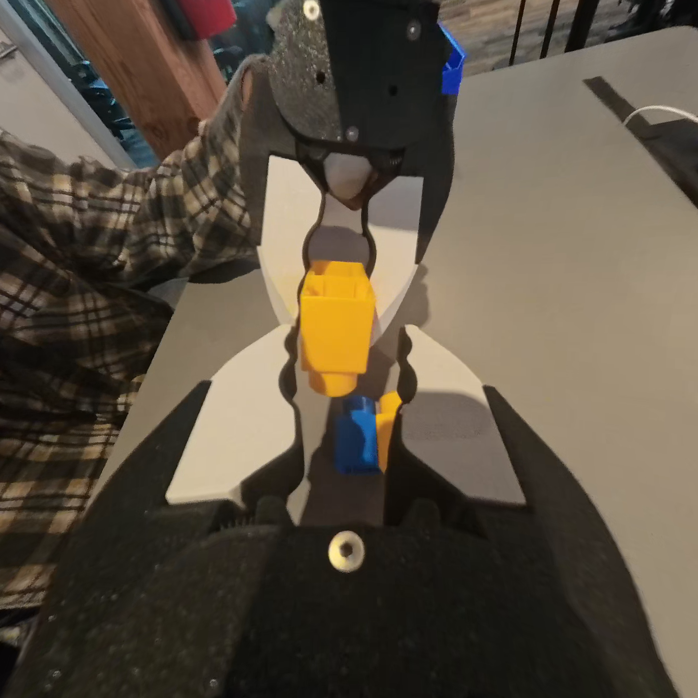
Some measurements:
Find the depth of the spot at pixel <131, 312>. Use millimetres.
363 mm
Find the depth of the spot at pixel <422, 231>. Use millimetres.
150 mm
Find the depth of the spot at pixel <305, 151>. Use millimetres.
140 mm
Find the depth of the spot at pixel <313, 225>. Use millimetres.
146 mm
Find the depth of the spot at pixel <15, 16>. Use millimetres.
1367 mm
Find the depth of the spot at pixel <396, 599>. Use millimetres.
44 mm
